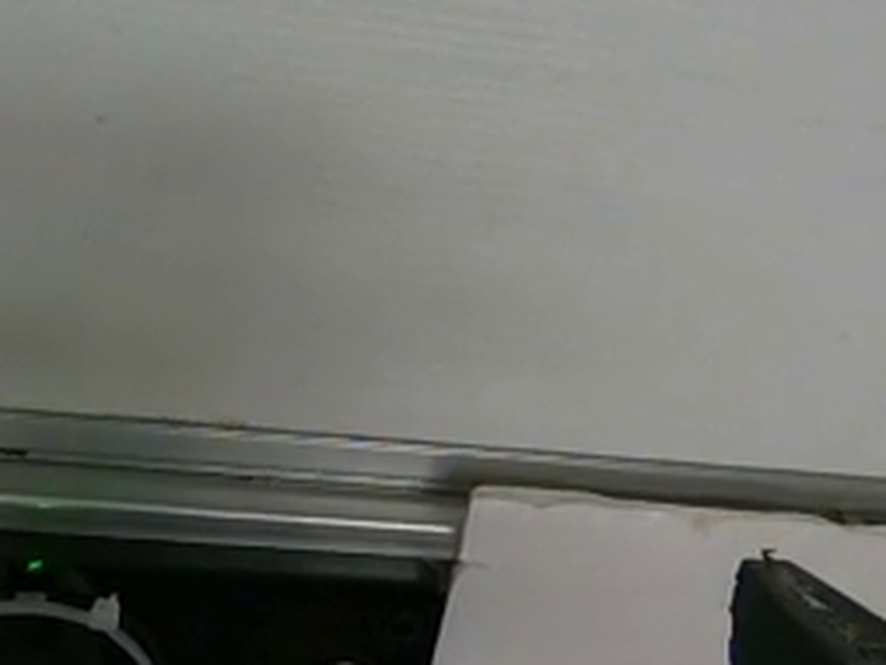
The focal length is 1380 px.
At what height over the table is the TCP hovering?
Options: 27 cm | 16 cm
16 cm
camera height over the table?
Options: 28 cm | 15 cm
28 cm
